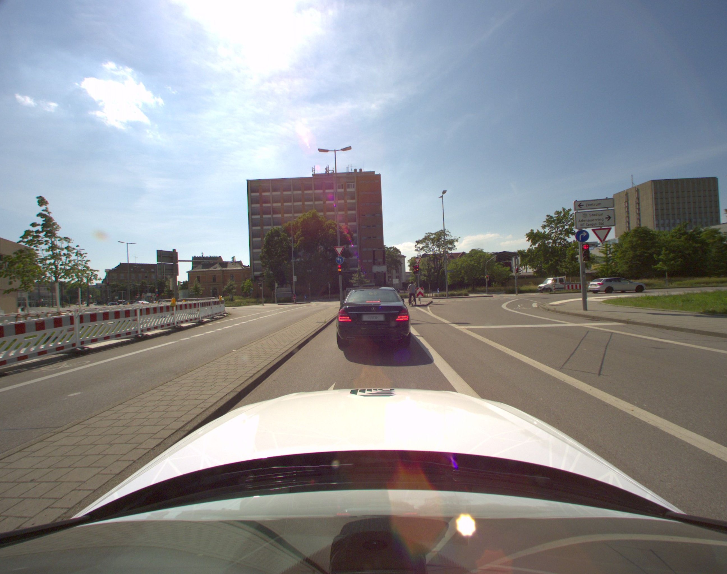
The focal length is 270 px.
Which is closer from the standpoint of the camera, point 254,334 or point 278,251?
point 254,334

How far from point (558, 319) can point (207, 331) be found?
1425 centimetres

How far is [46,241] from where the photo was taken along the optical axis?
1160cm

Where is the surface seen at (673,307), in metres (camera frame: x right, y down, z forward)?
(12.54, 0.91, 11.20)

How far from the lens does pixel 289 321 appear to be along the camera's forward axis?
1279 cm

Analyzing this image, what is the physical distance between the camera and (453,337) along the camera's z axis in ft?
25.6

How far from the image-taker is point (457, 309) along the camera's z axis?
17071 mm

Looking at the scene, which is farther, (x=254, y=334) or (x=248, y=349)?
(x=254, y=334)

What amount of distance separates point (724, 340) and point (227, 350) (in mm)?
12259

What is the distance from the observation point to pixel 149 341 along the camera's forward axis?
9.38 m

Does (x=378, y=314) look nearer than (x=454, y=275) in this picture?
Yes

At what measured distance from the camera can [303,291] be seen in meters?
74.0

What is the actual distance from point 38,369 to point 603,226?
2017cm

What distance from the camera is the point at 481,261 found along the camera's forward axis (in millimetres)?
48259

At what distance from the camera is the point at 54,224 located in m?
11.6

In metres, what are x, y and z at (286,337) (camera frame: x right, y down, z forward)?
(-2.36, 1.46, 7.80)

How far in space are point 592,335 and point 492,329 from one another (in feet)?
8.52

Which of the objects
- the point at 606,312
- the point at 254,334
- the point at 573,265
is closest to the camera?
the point at 254,334

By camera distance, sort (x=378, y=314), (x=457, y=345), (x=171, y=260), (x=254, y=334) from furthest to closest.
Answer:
1. (x=171, y=260)
2. (x=254, y=334)
3. (x=457, y=345)
4. (x=378, y=314)

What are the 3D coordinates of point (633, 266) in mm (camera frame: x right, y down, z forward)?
(52198, -3678, 53604)

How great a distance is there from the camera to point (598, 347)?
20.6 feet

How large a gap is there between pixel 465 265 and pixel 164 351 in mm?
47861

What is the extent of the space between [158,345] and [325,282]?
168ft
